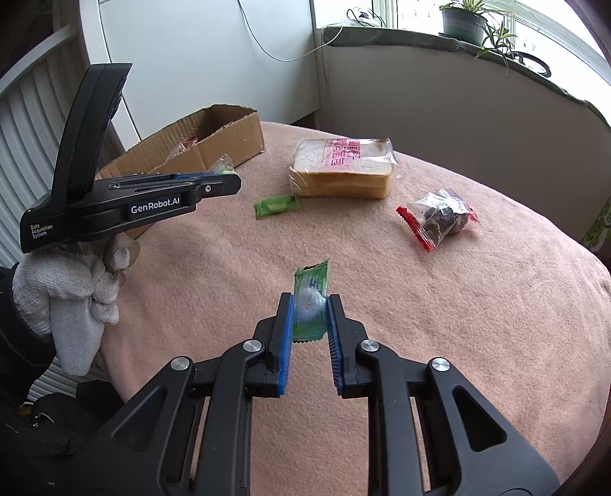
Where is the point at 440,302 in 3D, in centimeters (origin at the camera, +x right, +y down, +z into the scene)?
(10.4, 4.8, 15.8)

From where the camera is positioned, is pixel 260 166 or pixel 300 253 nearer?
pixel 300 253

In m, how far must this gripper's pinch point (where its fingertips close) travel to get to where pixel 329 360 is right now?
0.046

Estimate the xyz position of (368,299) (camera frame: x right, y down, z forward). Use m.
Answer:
(0.046, 0.044, 0.168)

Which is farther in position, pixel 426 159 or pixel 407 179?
pixel 426 159

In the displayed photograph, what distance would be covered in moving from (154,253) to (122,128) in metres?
0.297

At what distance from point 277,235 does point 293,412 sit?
0.497 ft

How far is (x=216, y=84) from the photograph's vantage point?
16.84 inches

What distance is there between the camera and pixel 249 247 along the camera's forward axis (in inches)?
8.35

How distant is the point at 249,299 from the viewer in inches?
6.91

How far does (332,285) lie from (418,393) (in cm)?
12.1

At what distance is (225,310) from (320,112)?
32.64 inches

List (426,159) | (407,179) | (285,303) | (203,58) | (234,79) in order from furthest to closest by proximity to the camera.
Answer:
(426,159) > (234,79) > (203,58) > (407,179) > (285,303)

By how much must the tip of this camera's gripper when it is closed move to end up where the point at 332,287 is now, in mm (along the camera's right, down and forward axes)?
(18, -1, 49)

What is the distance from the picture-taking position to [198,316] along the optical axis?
0.168 metres

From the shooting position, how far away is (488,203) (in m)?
0.218

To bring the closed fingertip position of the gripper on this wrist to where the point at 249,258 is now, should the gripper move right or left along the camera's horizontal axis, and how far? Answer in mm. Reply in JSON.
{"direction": "left", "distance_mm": 52}

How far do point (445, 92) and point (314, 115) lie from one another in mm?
487

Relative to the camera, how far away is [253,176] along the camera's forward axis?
0.285 m

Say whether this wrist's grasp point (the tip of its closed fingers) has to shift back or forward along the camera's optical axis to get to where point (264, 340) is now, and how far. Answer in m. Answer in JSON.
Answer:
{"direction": "back", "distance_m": 0.049}

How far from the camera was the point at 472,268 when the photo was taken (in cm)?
17.2

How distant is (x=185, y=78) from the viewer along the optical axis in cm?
35.7

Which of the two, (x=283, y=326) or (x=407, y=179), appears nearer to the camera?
(x=283, y=326)

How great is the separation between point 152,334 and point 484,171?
2.736ft

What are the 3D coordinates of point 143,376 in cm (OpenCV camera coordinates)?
(-13.3, 11.0, 13.3)

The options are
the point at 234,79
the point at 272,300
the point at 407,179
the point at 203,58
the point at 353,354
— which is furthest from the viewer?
the point at 234,79

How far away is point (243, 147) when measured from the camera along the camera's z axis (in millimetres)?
294
